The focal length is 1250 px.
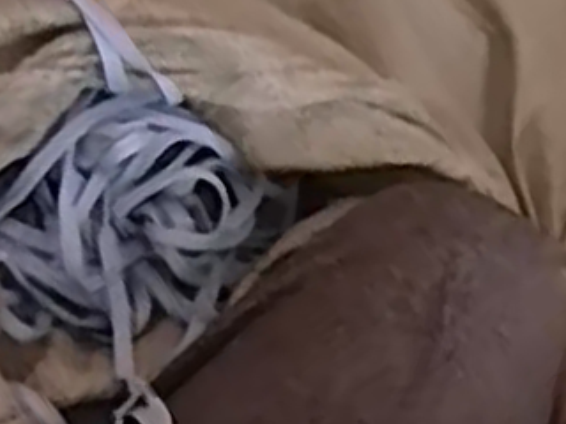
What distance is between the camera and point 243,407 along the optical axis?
48.2 centimetres

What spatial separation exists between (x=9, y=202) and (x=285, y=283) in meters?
0.125

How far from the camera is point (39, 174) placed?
54.4cm

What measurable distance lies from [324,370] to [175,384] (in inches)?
2.74

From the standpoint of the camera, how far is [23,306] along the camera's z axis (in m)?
0.575

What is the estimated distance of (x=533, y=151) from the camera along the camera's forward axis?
0.774 metres

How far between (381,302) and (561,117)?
1.096ft

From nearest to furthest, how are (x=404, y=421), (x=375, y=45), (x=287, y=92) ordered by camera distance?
(x=404, y=421) → (x=287, y=92) → (x=375, y=45)

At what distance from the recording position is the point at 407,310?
1.616ft

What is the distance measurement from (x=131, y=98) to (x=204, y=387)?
0.131 metres

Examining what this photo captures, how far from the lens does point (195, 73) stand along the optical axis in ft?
1.789

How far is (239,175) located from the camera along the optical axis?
59.4cm

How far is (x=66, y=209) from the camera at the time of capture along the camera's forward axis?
55.1cm

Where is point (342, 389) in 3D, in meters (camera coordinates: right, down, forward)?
(0.023, 0.069, 0.482)

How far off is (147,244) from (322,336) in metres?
0.123

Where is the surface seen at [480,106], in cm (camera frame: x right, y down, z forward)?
(11.9, -6.4, 75.6)

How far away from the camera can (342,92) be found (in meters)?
0.568

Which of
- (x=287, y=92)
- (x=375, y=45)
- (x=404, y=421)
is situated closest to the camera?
(x=404, y=421)

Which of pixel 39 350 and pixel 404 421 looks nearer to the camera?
pixel 404 421

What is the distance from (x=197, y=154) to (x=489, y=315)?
0.512 feet

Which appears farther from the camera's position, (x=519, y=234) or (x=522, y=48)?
(x=522, y=48)

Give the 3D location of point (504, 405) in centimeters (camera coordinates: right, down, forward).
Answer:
(9.2, 8.0, 51.0)

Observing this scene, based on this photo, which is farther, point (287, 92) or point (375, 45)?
point (375, 45)
